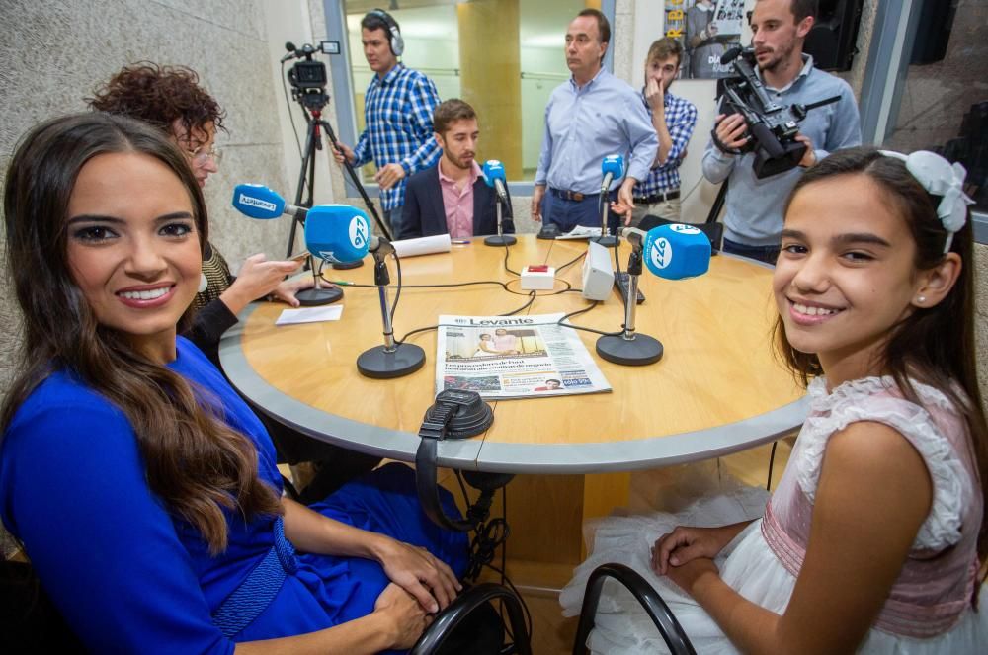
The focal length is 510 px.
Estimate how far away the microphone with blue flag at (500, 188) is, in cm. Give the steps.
Edge pixels: (496, 160), (500, 246)
True size: about 33.6 cm
Size in pixels = sqrt((500 - 496)^2 + (246 - 160)^2) = 86 px
Distance from the camera = focal length * true size / size in pixels = 510 * 33.6 / 86 = 199.3 cm
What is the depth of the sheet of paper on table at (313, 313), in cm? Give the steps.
Edge pixels: (277, 318), (342, 312)
True size: about 17.8 cm
Size in pixels = sqrt((342 - 277)^2 + (318 - 312)^2) = 65 px
Distance from the camera = focal length * true size / size in pixels = 510 * 17.8 / 65 = 139.7 cm
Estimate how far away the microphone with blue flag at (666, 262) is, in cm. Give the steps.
Edge pixels: (674, 223), (636, 366)
True size: about 26.6 cm
Size in pixels = sqrt((674 - 636)^2 + (366 - 223)^2) = 148 px
Distance from the camera = focal length * true size / size in pixels = 510 * 26.6 / 148 = 91.7 cm
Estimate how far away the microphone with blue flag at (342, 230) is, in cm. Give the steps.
Edge pixels: (304, 233), (371, 233)
True size: about 11.9 cm
Size in pixels = 371 - 304 = 67 px
Distance from the camera = focal length * true size / size in pixels = 510 * 11.9 / 67 = 90.6 cm
